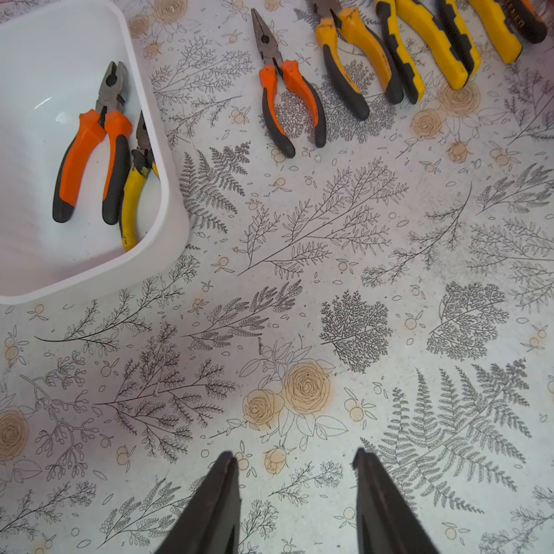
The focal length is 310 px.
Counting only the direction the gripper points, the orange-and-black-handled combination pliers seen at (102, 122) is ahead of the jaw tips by 0.270 m.
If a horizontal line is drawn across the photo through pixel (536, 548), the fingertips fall above it.
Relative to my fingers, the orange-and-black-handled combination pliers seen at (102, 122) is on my left.
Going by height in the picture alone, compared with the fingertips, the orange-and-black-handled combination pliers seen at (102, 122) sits higher.
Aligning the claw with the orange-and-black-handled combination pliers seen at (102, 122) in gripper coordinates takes 0.195 m left and 0.087 m up.
